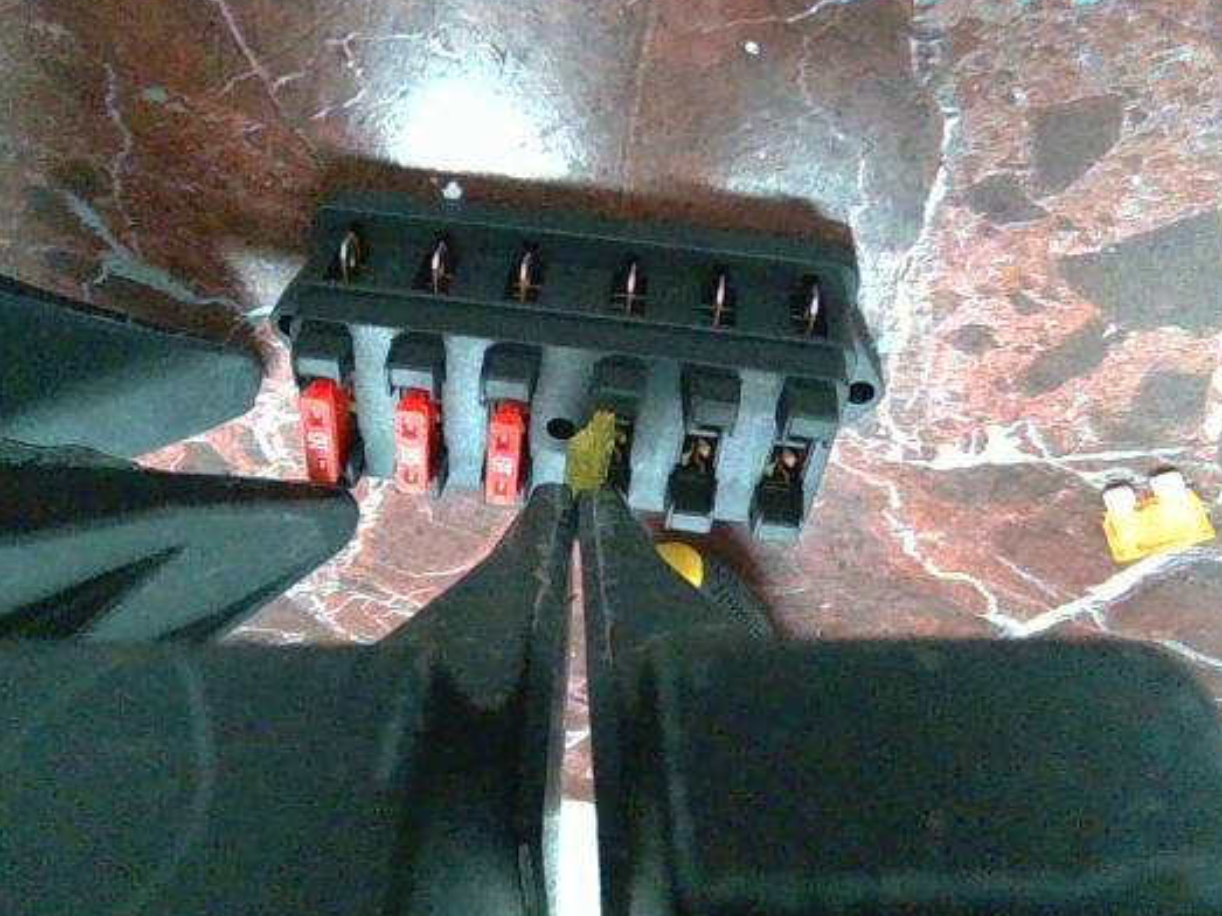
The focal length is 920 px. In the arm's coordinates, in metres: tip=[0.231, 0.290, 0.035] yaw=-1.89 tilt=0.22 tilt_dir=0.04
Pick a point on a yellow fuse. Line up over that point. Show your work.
Yellow fuse: at (1169, 519)
Spot straight below the gripper: (557, 453)
Gap right in the picture ≈ 0.122 m
Gap up in the picture ≈ -0.030 m
Picture right, in the arm's axes = (cos(yaw), sin(yaw)) = (cos(-1.89), sin(-1.89)) = (-0.314, -0.949)
Picture up, in the arm's axes = (-sin(yaw), cos(yaw)) = (0.949, -0.314)
Move = gap right · picture right + gap up · picture up = 0.122 · (-0.314, -0.949) + (-0.030) · (0.949, -0.314) = (-0.067, -0.106) m
Goal = tip + move = (0.231, 0.290) + (-0.067, -0.106) = (0.164, 0.184) m
Length of the move = √((-0.067)² + (-0.106)²) = 0.125 m
Lined up before moving (within 0.02 m)? 0.125 ≥ 0.02, so no
